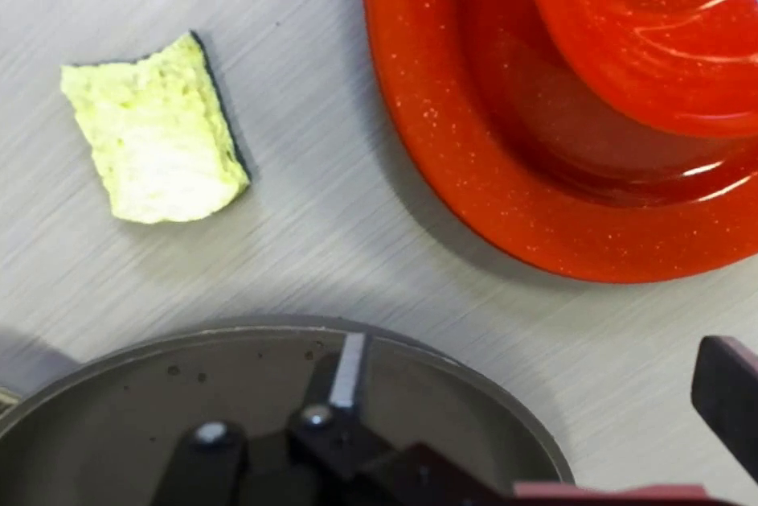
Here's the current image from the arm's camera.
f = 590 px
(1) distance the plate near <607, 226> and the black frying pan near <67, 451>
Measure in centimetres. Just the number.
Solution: 29.7
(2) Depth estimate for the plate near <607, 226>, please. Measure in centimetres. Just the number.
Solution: 27.7
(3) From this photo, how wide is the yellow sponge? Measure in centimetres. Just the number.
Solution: 5.3
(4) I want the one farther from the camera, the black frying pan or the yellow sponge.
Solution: black frying pan
